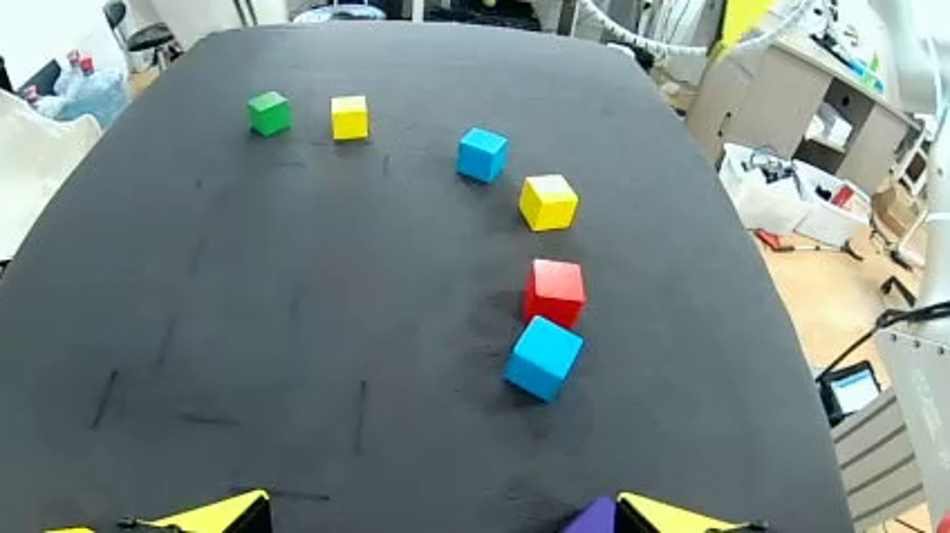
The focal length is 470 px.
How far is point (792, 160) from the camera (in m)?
1.575
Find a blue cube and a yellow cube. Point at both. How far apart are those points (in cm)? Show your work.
Blue cube: at (545, 352), depth ≈ 24.4 cm
Yellow cube: at (545, 204), depth ≈ 32.0 cm
Offset across the image ≈ 10.2 cm
Depth offset = 32.0 - 24.4 = 7.6 cm
Straight-line distance = √(offset across the image² + depth offset²) = √(10.2² + 7.6²) = 12.7 cm
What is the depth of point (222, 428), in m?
0.235
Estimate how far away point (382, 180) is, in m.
0.364
